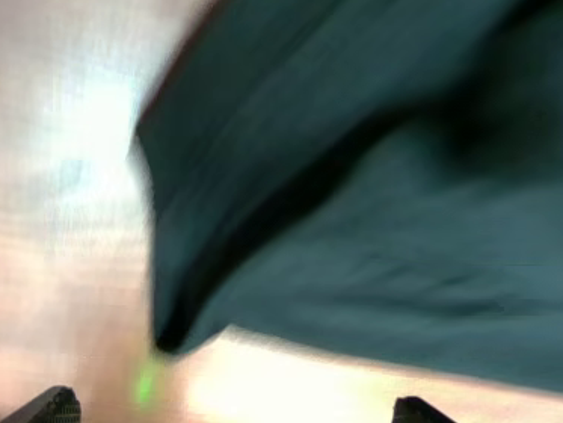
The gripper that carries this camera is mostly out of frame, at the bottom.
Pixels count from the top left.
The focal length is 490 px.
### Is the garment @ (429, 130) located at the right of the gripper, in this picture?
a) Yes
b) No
a) Yes

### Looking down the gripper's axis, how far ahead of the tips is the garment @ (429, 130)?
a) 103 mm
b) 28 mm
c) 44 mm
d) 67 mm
d) 67 mm

